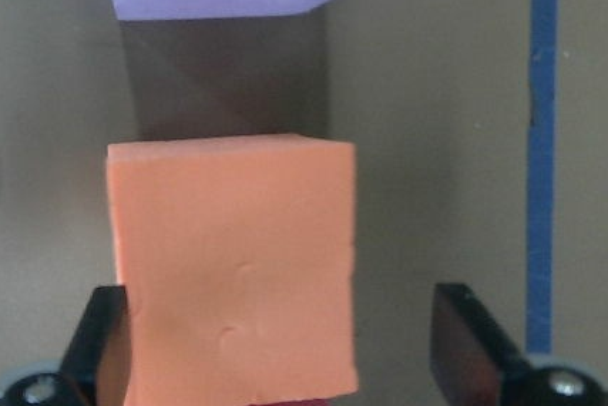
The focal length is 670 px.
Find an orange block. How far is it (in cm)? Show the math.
Pixel: (232, 227)
Edge pixels: (122, 283), (352, 270)
Span in pixels = √((352 - 122)² + (283 - 270)²) = 230 px
Physical span ≈ 5.5 cm
Depth = focal length × physical span / span in pixels = 670 × 5.5 / 230 = 16.0 cm
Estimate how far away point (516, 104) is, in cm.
23.0
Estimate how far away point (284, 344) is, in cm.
16.1
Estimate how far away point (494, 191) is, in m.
0.232
